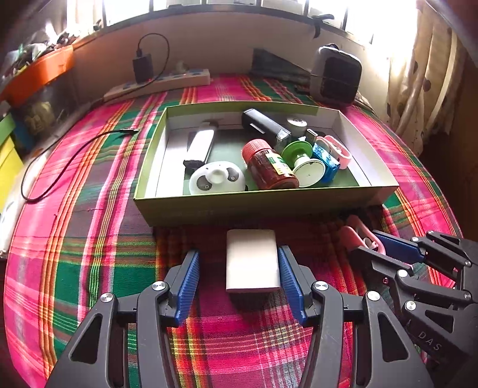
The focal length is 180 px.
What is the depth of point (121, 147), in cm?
19.9
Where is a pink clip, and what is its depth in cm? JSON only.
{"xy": [354, 235], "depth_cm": 12.1}
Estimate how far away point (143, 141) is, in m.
0.203
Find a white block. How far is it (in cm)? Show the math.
Position in the image: (251, 261)
Edges: (226, 261), (277, 261)
Apparent span = 277 - 226 = 51 px
True span ≈ 3.1 cm
Distance = focal length * true span / apparent span = 180 * 3.1 / 51 = 10.9 cm
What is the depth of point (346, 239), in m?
0.126
